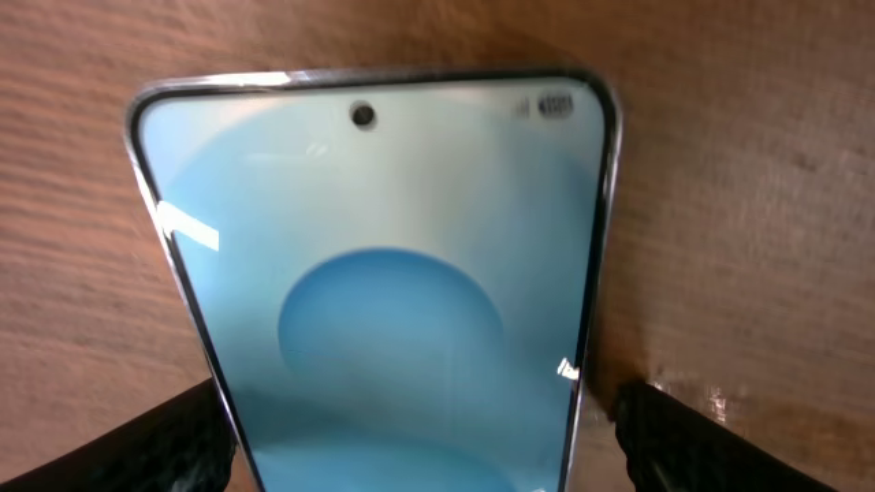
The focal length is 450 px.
Input: distance from fingertips to the phone at (378, 202)? [cm]
Output: 5.0
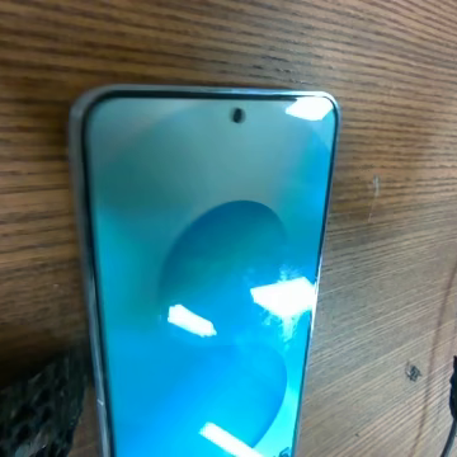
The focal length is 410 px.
Input: distance from fingertips to the phone at (202, 160)? [cm]
Output: 5.2
